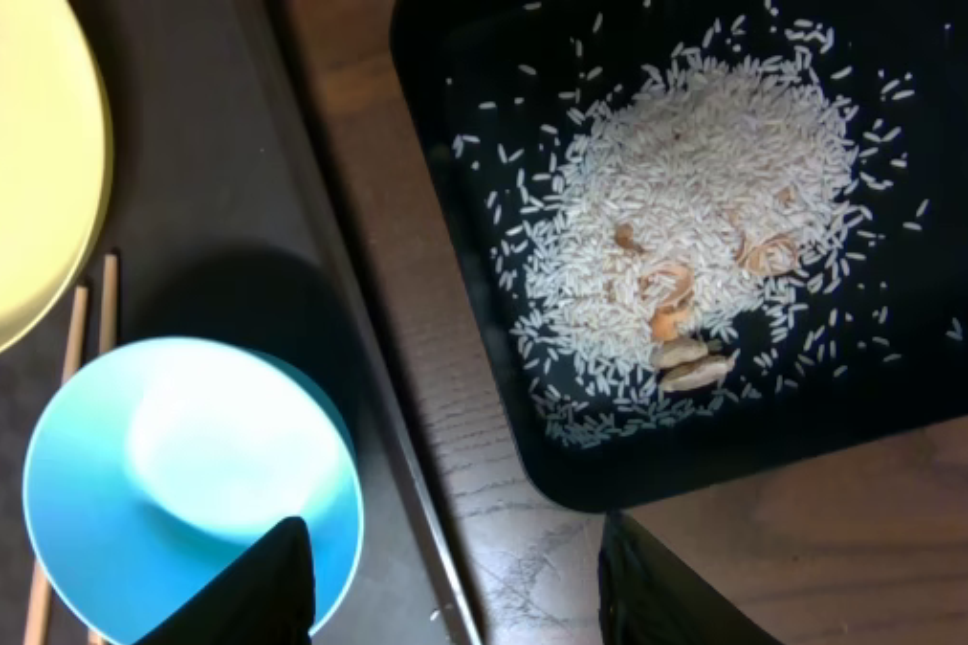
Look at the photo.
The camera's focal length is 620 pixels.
Does the black tray at <946, 383> lie closer than 600 millimeters to the tips of the claw?
=> Yes.
Give me the side offset to the light blue bowl at <192, 477>, measured from the fingertips. I need it in millimetres. Just the number. Positive means right.
=> -106
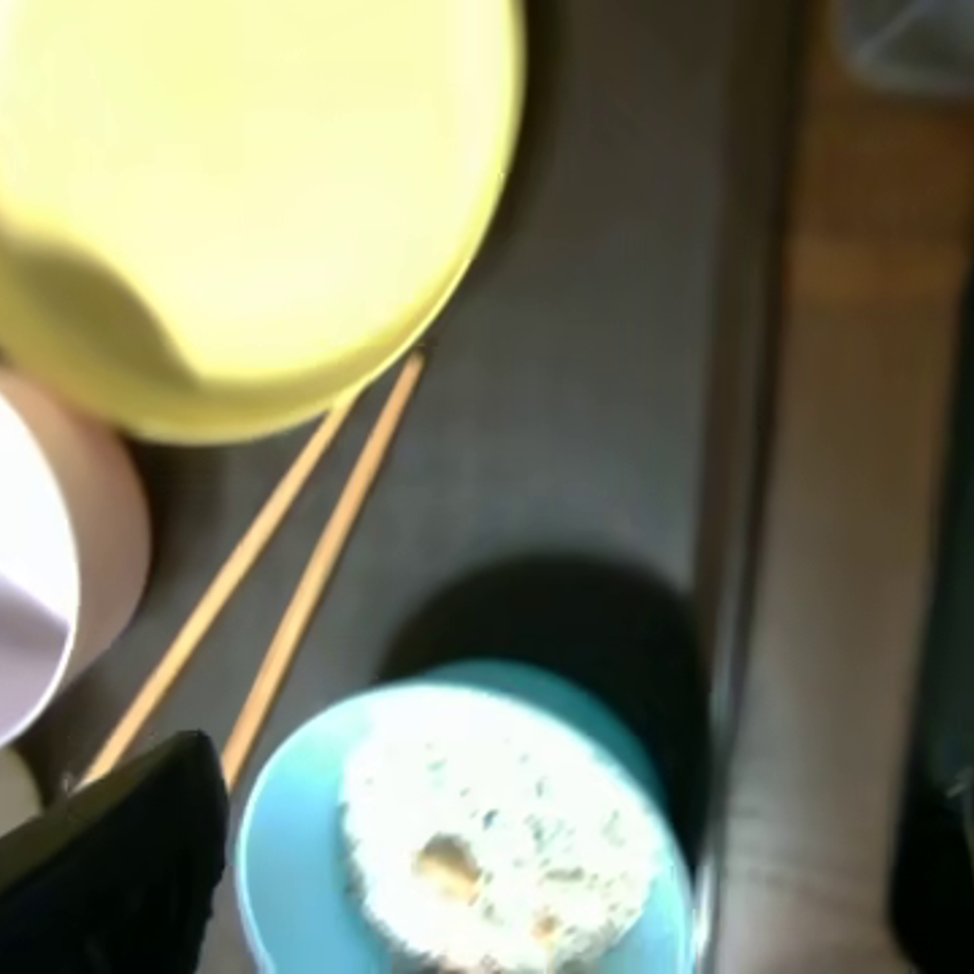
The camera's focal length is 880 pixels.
Does the plate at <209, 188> lie closer than 100 millimeters to the tips of the claw?
=> No.
Give me the side offset to the rice scraps, measured from the fingertips. I need it in millimetres. Just the number. Positive means right.
=> -23
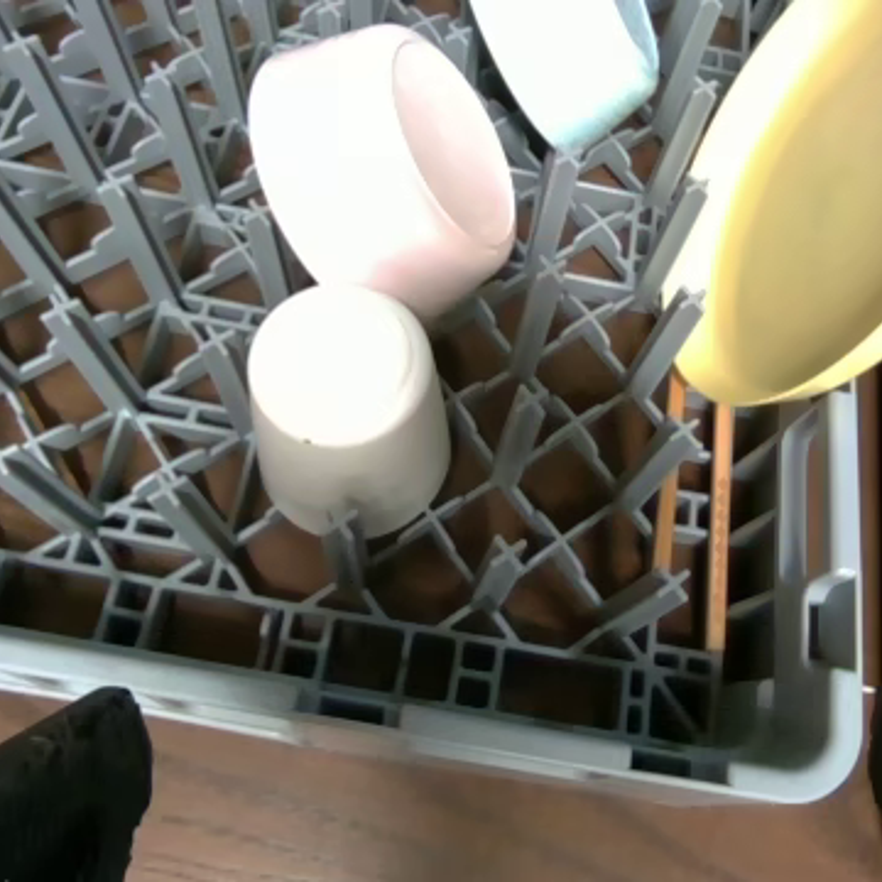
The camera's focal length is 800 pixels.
Does the blue bowl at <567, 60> lie closer than 190 millimeters to the tips of the claw?
=> No.
Give me the side offset to the chopsticks, measured from the fingertips. I need it in millimetres. Just the number. Use signs: + is right.
=> +90
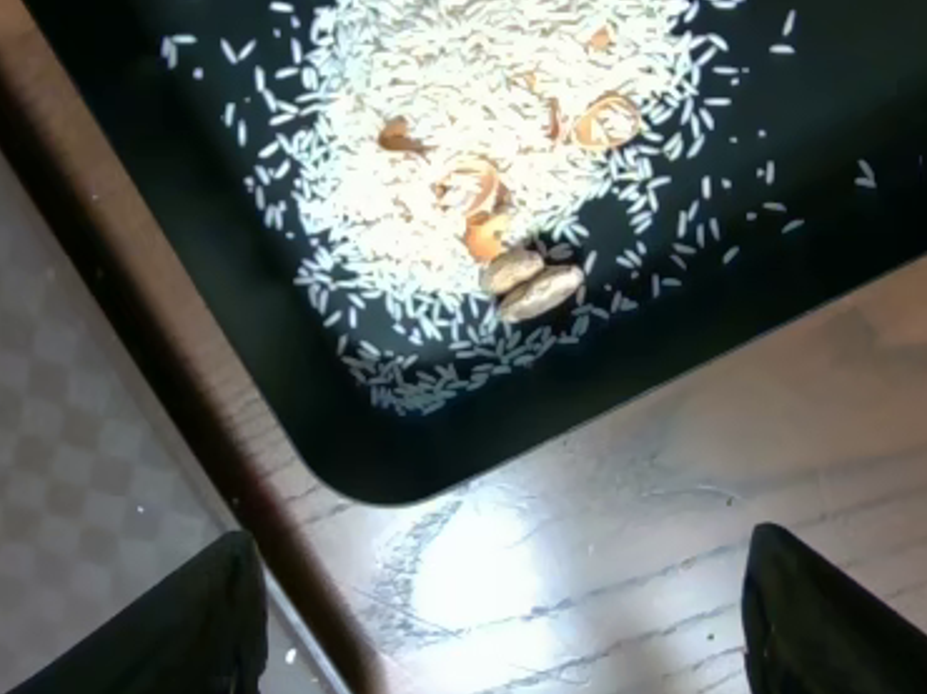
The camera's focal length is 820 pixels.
Does the rice at <474, 106> lie closer than 300 millimeters to the tips of the claw?
=> Yes.
